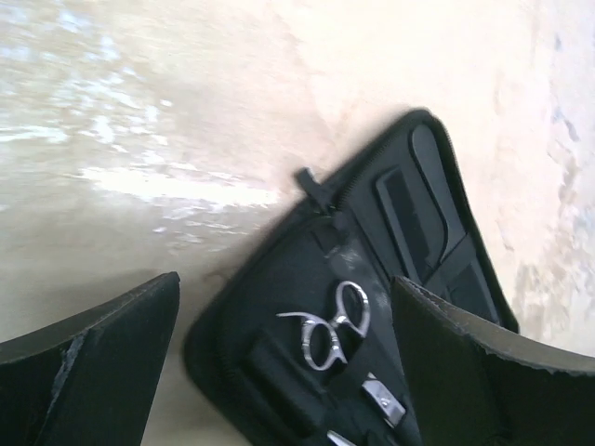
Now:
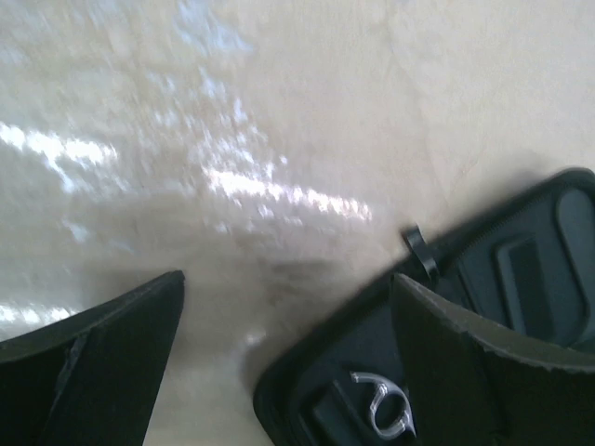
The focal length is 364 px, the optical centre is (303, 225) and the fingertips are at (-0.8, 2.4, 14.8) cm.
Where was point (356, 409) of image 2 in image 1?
[288, 350]
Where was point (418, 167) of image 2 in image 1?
[305, 112]
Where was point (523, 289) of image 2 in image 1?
[402, 217]
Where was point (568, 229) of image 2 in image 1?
[422, 158]
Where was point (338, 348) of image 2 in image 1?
[259, 292]
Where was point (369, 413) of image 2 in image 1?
[302, 349]
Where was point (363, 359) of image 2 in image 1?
[285, 297]
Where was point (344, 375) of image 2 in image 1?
[271, 318]
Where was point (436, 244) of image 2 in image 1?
[327, 183]
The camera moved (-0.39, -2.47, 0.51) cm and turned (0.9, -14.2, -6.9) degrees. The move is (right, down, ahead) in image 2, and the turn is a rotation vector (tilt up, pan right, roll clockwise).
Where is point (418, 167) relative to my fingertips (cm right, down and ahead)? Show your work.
Match in image 1: (305, 112)
Lens distortion: small
With the camera's turn undone = (305, 112) rotated by (-0.9, 14.2, 6.9) degrees = (411, 121)
Shift in y = 121 − 167 = -46 px
Pixels from centre = 121 − 225 = -104 px
Depth = (focal length × move down − pixels from centre × move ahead) ÷ shift = (364 × (-2.47) − (-104) × 0.51) ÷ (-46) = (-899.08 − (-53.04)) ÷ (-46) = -846.04 ÷ (-46) = 18.4 cm
Right of the camera = (x − centre x) × depth ÷ focal length = (418 − 303) × 18.4 ÷ 364 = 5.8 cm
Down from the camera = (y − centre y) × depth ÷ focal length = (167 − 225) × 18.4 ÷ 364 = -2.9 cm
Offset = (right, down, depth) − fingertips = (5.8, -2.9, 18.4) − (-0.8, 2.4, 14.8) = (6.6, -5.3, 3.6) cm
Is that point where the fingertips would close? no
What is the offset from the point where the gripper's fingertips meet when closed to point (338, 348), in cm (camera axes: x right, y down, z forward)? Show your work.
Match in image 1: (259, 292)
Lens distortion: small
With the camera's turn undone = (259, 292) rotated by (-0.9, 14.2, 6.9) degrees = (341, 297)
Shift in y = 297 − 348 = -51 px
Pixels from centre = 297 − 225 = 72 px
Depth = (focal length × move down − pixels from centre × move ahead) ÷ shift = (364 × (-2.47) − 72 × 0.51) ÷ (-51) = (-899.08 − 36.72) ÷ (-51) = -935.8 ÷ (-51) = 18.3 cm
Right of the camera = (x − centre x) × depth ÷ focal length = (338 − 303) × 18.3 ÷ 364 = 1.8 cm
Down from the camera = (y − centre y) × depth ÷ focal length = (348 − 225) × 18.3 ÷ 364 = 6.2 cm
Offset = (right, down, depth) − fingertips = (1.8, 6.2, 18.3) − (-0.8, 2.4, 14.8) = (2.6, 3.8, 3.5) cm
Is that point where the fingertips would close? no
